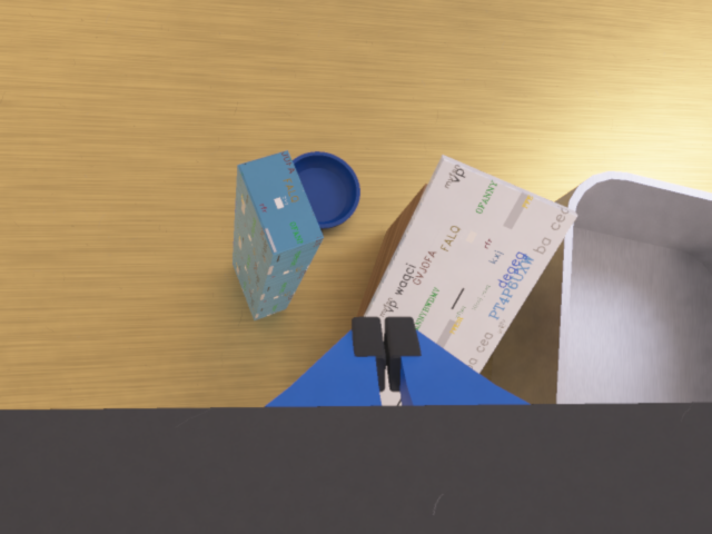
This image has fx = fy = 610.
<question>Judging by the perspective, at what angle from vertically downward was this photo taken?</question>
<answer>19 degrees</answer>
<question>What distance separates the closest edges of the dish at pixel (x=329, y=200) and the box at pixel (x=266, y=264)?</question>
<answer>0.031 meters</answer>
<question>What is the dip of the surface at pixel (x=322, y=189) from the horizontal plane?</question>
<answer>0 degrees</answer>
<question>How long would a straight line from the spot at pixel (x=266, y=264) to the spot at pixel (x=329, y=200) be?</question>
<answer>0.175 meters</answer>
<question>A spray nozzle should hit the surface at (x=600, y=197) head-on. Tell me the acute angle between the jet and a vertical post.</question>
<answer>90 degrees</answer>
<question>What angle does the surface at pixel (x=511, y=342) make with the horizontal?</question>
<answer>90 degrees</answer>
